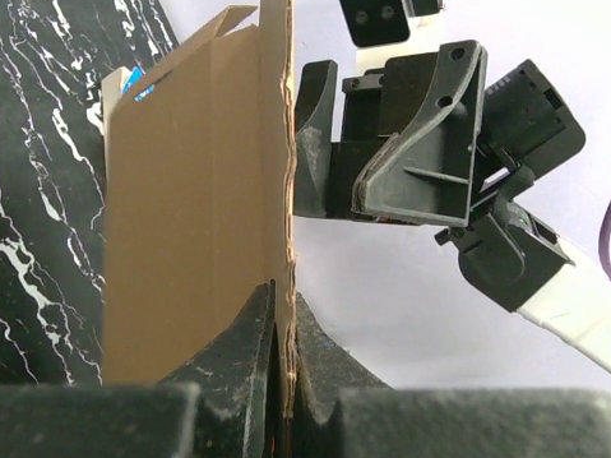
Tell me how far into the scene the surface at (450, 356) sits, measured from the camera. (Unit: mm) 761
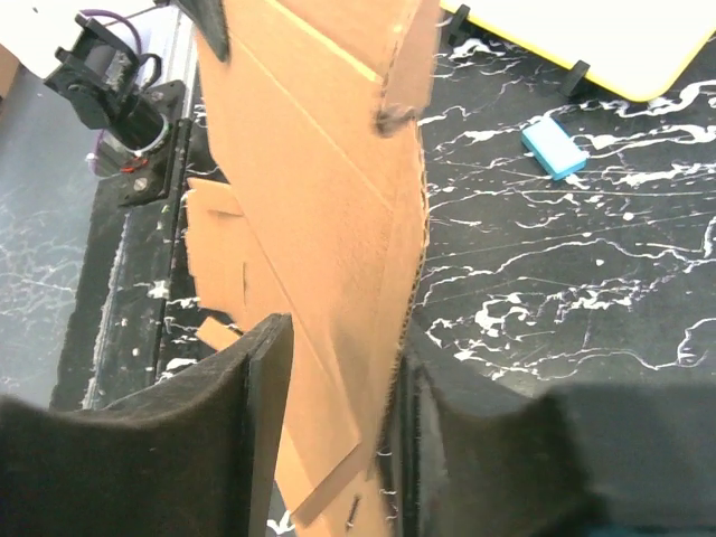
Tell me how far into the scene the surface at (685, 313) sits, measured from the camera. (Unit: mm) 322
